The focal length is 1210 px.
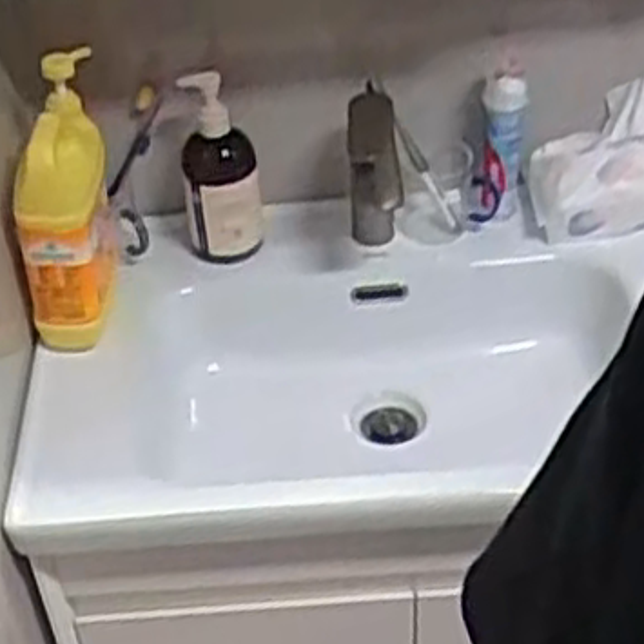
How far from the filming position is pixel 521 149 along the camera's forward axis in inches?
51.17

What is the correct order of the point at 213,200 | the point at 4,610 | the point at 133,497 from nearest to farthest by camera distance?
the point at 133,497 < the point at 4,610 < the point at 213,200

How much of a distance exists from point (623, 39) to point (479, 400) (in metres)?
0.393

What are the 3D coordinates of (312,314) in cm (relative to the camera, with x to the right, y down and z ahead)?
(-1.0, -0.7, 127.6)

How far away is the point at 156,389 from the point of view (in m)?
1.196

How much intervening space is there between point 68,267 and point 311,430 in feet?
1.001

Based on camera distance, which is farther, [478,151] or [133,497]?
[478,151]

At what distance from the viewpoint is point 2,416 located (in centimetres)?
129.8

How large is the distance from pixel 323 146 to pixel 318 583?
0.476 metres

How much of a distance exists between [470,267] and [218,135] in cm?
29.6

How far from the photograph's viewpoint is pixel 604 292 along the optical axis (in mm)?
1274

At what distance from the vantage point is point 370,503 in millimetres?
1026

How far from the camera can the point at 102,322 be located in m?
1.176

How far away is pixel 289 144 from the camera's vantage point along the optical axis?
1284 mm

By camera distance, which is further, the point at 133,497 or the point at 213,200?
the point at 213,200

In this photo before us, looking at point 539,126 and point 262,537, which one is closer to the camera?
point 262,537

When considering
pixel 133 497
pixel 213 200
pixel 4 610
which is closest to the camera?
pixel 133 497

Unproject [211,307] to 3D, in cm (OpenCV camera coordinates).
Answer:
(-11.6, -1.5, 126.2)

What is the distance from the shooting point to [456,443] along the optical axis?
4.048 feet

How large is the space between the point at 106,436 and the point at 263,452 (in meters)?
0.163

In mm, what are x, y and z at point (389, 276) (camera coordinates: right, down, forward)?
(70, -46, 1286)

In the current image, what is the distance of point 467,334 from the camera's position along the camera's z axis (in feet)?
4.189

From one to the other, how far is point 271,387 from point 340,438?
0.089 meters
